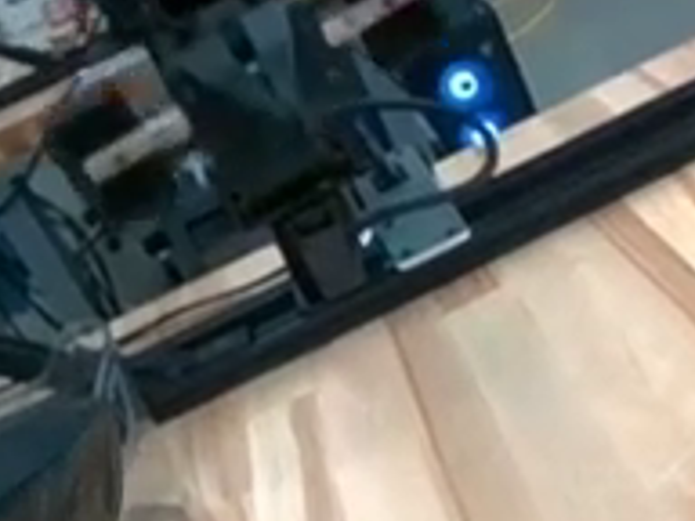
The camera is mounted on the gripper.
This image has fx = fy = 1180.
the depth at pixel <653, 23> in cm? -> 356.0 cm
I'd like the distance from the camera to pixel <675, 251>. Give it in cm. -> 65.9 cm
Give me the range from the camera to pixel <269, 52>. Give it in cm. -> 51.5 cm
distance camera pixel <497, 211>
Give it in cm. -> 77.2 cm
